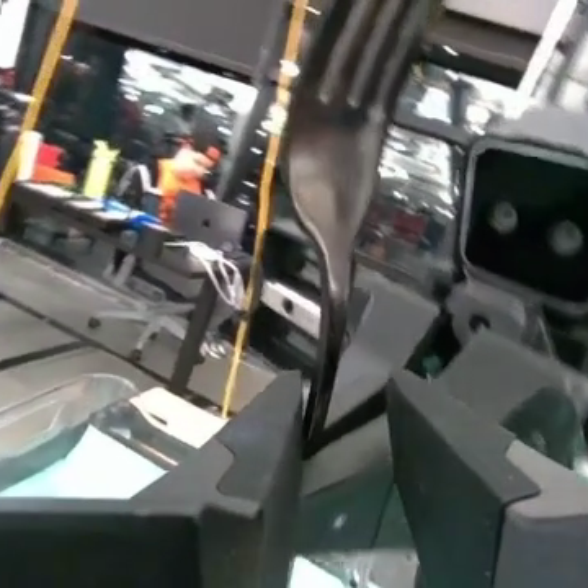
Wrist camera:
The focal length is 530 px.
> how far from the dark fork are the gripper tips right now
6.6 cm, roughly.
